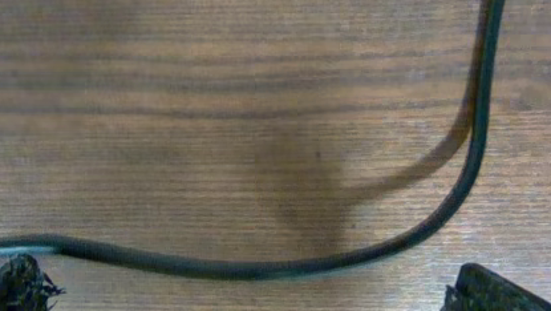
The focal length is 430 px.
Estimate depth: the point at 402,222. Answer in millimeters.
143
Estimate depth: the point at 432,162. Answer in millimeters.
146
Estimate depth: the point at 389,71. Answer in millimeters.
152
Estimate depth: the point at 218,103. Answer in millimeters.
152
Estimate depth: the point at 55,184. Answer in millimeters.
148
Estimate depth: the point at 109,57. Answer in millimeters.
155
